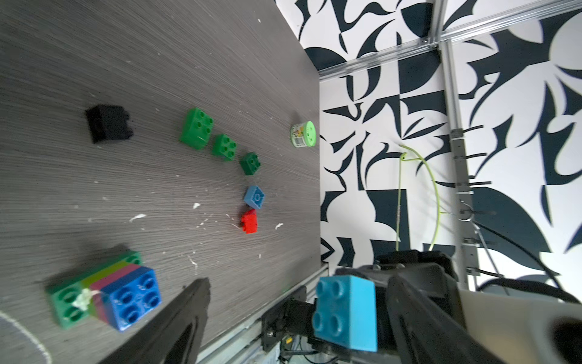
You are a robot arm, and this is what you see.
<question>Is the arm lined up on the blue brick located at (344, 316), give or take 50mm? (Y/N)</question>
<answer>Y.</answer>
<question>What's the z-distance of the blue brick located at (344, 316) from the camera?</question>
<answer>106mm.</answer>
